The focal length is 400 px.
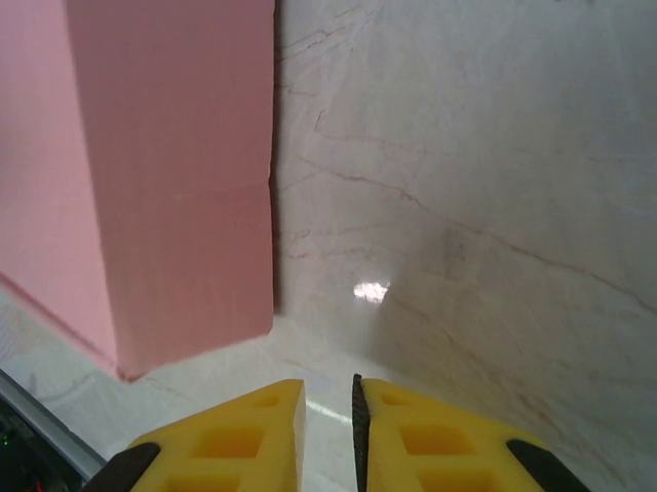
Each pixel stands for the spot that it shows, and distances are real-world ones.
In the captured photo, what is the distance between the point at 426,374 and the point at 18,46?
0.350 feet

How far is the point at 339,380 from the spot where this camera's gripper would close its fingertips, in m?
0.017

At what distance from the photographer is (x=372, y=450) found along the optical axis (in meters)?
0.063

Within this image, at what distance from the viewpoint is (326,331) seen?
4.20 inches

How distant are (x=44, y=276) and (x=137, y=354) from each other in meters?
0.036

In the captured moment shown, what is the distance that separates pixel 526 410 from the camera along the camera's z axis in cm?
8.0

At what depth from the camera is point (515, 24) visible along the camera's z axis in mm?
63

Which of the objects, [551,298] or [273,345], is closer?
[551,298]

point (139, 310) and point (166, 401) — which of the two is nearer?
point (139, 310)

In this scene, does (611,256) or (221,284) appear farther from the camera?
(221,284)

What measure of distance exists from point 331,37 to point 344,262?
0.049 m

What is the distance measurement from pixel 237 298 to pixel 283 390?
1.18 inches

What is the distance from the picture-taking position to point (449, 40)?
69mm

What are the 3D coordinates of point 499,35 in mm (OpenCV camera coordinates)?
(28, -34, 65)

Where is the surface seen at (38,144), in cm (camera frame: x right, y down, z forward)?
(-5.9, -2.1, 8.2)

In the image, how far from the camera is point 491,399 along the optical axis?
0.084 meters

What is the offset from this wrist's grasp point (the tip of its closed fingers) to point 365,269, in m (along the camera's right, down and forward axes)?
(0.008, -0.030, 0.001)

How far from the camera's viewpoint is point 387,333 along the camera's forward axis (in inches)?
3.74

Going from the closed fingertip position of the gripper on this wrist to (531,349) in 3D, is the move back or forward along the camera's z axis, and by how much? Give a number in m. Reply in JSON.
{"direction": "back", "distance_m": 0.017}

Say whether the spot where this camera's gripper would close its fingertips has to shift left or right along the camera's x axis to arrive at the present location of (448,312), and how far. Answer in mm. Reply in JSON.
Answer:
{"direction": "right", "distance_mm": 24}

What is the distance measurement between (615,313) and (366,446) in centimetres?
4.7

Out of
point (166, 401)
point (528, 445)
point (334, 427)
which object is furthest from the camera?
point (166, 401)

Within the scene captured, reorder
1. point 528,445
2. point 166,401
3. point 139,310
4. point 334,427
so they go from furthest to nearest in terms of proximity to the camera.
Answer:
point 166,401, point 334,427, point 139,310, point 528,445

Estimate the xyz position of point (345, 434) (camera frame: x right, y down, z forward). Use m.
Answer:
(0.006, 0.053, 0.114)

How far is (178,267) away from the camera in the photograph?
0.090 meters

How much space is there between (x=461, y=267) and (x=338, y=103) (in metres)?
0.043

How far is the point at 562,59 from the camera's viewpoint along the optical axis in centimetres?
6.1
